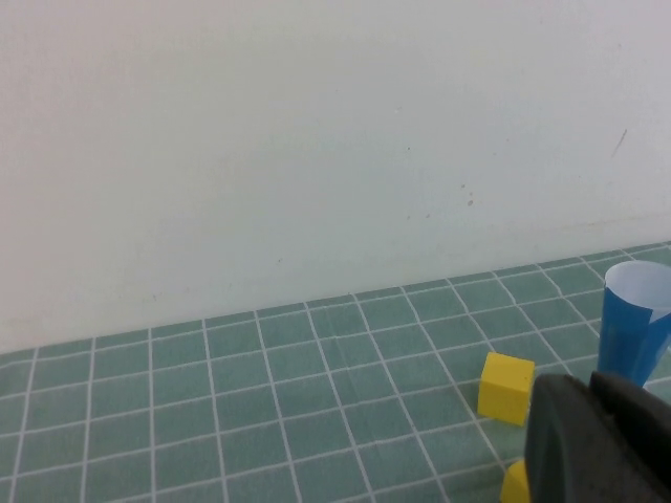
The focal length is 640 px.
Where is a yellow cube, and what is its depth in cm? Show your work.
Position in the image: (506, 379)
Edge pixels: (499, 420), (511, 357)
Size in the image = sqrt((511 - 499)**2 + (420 - 357)**2) = 64 px
True size ~ 5.3 cm
Distance from the camera = focal length * true size / size in the image = 640 * 5.3 / 64 = 53.0 cm
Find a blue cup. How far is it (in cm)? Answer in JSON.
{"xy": [636, 292], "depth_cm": 46.5}
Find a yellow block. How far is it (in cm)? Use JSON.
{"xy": [516, 486], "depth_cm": 43.6}
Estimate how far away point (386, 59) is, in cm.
56.4
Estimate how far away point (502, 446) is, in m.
0.51
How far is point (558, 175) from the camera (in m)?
0.69
